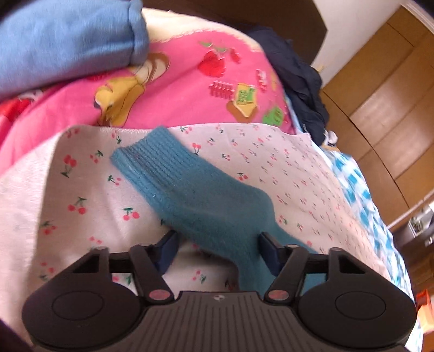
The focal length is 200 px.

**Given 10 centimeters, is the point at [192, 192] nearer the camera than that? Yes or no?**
No

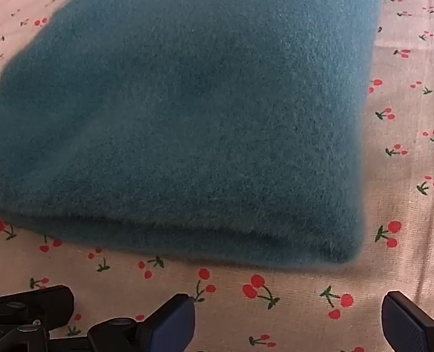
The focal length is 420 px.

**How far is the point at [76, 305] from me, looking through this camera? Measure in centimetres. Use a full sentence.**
The point at [76, 305] has a depth from the camera of 19.5 centimeters.

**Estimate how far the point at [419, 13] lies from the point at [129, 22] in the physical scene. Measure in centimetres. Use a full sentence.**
The distance separating the point at [129, 22] and the point at [419, 13] is roughly 22.3 centimeters.

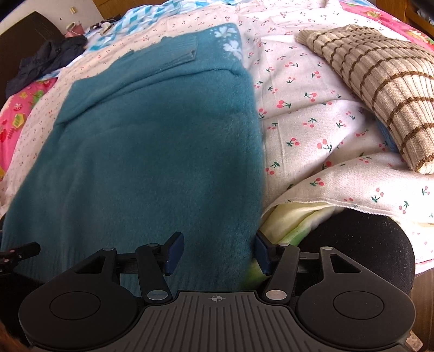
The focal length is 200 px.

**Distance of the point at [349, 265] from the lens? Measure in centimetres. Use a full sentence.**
The distance from the camera to the point at [349, 265] is 6.6 centimeters.

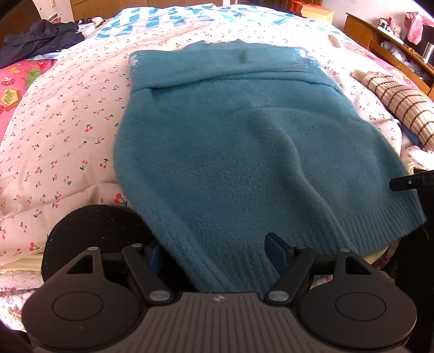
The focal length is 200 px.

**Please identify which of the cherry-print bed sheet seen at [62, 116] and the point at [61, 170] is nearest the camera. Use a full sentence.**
Comparing how far the cherry-print bed sheet seen at [62, 116] and the point at [61, 170] are from the camera, the nearer is the point at [61, 170].

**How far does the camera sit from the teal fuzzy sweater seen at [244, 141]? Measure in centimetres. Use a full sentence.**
The teal fuzzy sweater seen at [244, 141] is at a depth of 22.3 centimeters.

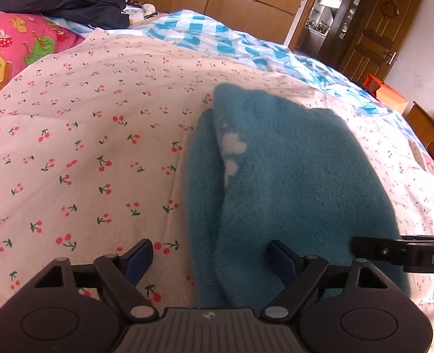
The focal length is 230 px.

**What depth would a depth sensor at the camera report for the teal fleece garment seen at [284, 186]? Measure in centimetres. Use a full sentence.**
Looking through the camera, the teal fleece garment seen at [284, 186] is about 16.6 centimeters away.

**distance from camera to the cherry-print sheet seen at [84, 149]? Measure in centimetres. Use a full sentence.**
The estimated depth of the cherry-print sheet seen at [84, 149] from the camera is 19.4 centimeters.

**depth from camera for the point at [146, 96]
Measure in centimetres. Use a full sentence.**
The range from the camera to the point at [146, 96] is 27.7 centimeters.

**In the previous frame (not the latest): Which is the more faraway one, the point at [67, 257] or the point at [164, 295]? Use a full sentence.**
Of the point at [67, 257] and the point at [164, 295], the more remote from the camera is the point at [67, 257].

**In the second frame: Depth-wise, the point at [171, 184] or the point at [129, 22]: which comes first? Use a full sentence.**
The nearer to the camera, of the point at [171, 184] and the point at [129, 22], is the point at [171, 184].

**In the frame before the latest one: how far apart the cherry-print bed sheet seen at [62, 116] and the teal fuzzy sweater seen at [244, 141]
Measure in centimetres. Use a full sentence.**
Measured in 3D, the distance from the cherry-print bed sheet seen at [62, 116] to the teal fuzzy sweater seen at [244, 141] is 32.0 centimeters.

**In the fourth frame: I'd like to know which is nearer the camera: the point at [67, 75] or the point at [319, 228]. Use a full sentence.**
When the point at [67, 75] and the point at [319, 228] are compared by distance to the camera, the closer is the point at [319, 228].

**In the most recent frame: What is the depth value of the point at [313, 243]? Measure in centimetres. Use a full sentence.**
The point at [313, 243] lies at roughly 15.1 centimeters from the camera.

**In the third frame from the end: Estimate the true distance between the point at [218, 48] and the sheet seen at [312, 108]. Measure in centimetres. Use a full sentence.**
The distance separating the point at [218, 48] and the sheet seen at [312, 108] is roughly 19.4 centimeters.

